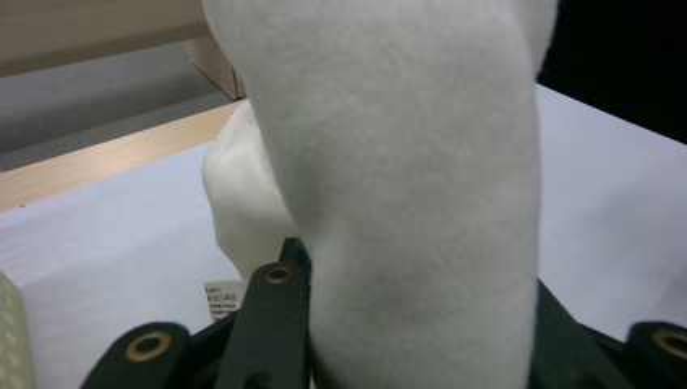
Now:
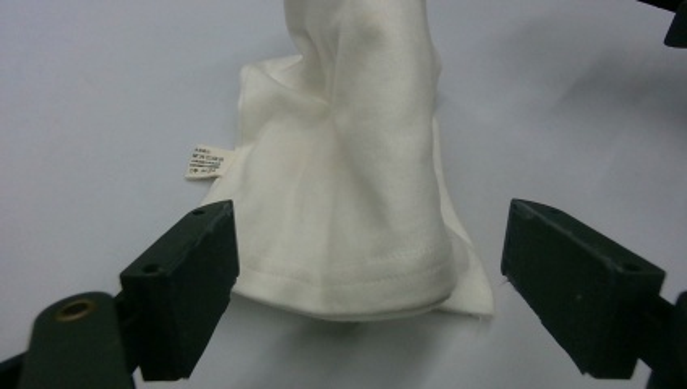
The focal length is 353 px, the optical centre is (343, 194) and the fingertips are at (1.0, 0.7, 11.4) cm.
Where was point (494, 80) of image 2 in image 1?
[586, 269]
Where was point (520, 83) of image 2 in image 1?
[614, 275]
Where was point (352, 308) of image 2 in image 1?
out of view
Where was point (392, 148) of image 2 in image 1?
out of view
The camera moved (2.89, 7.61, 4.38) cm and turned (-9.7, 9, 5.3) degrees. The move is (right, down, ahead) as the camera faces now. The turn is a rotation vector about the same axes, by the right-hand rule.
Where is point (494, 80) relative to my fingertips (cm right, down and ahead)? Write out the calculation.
Same point in image 1: (586, 269)
Lens distortion: small
Without the rotation = (586, 269) rotated by (9.7, -9, -5.3) degrees = (511, 186)
Disparity in y = 186 - 80 = 106 px
Pixels from centre = 186 - 194 = -8 px
Depth = (focal length * move down - pixels from centre * move ahead) / disparity = (353 * 7.61 - (-8) * 4.38) / 106 = (2686.33 - (-35.04)) / 106 = 2721.37 / 106 = 25.7 cm
Right of the camera = (x - centre x) * depth / focal length = (494 - 343) * 25.7 / 353 = 11.0 cm
Down from the camera = (y - centre y) * depth / focal length = (80 - 194) * 25.7 / 353 = -8.3 cm
From the fingertips = (right, down, depth) - fingertips = (11.0, -8.3, 25.7) - (1.0, 0.7, 11.4) = (10.0, -9.0, 14.3) cm
Between the fingers? no
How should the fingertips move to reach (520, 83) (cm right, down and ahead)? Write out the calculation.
Same point in image 1: (614, 275)
Lens distortion: small
Without the rotation = (614, 275) rotated by (9.7, -9, -5.3) degrees = (534, 189)
Disparity in y = 189 - 83 = 106 px
Pixels from centre = 189 - 194 = -5 px
Depth = (focal length * move down - pixels from centre * move ahead) / disparity = (353 * 7.61 - (-5) * 4.38) / 106 = (2686.33 - (-21.9)) / 106 = 2708.23 / 106 = 25.5 cm
Right of the camera: about 12.9 cm
Down from the camera: about -8.2 cm
From the fingertips = (right, down, depth) - fingertips = (12.9, -8.2, 25.5) - (1.0, 0.7, 11.4) = (11.9, -8.9, 14.1) cm
Between the fingers? no
